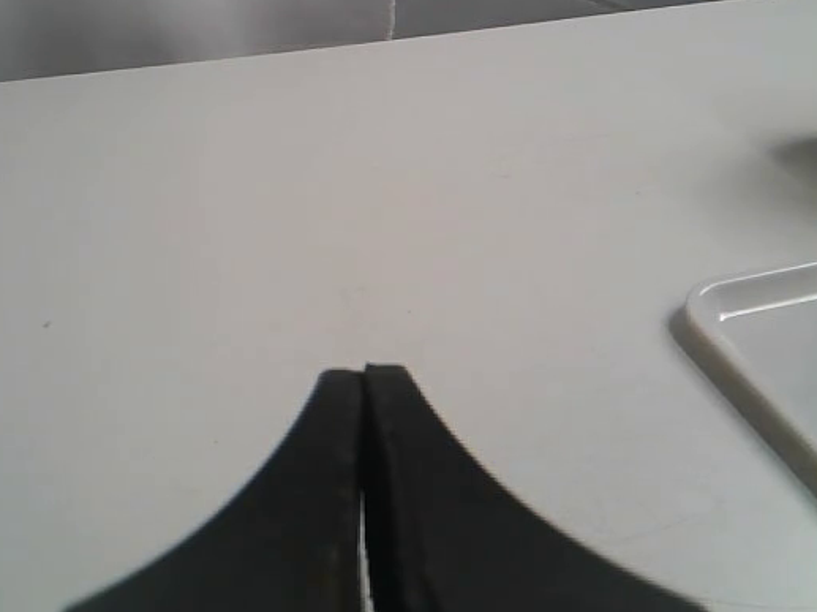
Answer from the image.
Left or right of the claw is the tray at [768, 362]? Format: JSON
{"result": "right"}
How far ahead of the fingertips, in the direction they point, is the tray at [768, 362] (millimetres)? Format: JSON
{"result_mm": 211}
